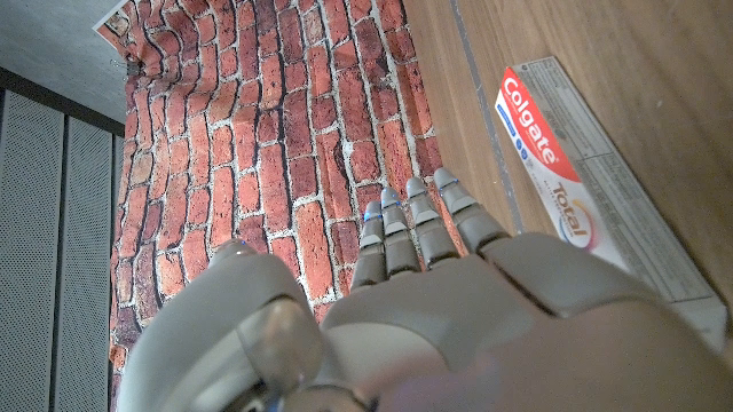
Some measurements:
Q: Checking: how far is the toothpaste box @ (596, 195) from the surface at (95, 386) (inches)?
A: 68.2 inches
Q: Checking: how far is the surface at (111, 23) from the surface at (411, 30) (inches)?
A: 39.4 inches
Q: Checking: how far is the surface at (593, 31) from the surface at (58, 248) (inches)?
A: 67.0 inches
Q: Checking: how far is the surface at (123, 274) from the surface at (262, 203) (inches)?
A: 15.3 inches
Q: Could you estimate how far the toothpaste box @ (596, 195) is from the camera (inches)?
A: 4.9 inches
Q: Which is at a greater distance from the camera, the surface at (262, 203) or the surface at (95, 386)?
A: the surface at (95, 386)
Q: Could you estimate how far the surface at (58, 248) is from the camera (inches)?
A: 42.4 inches
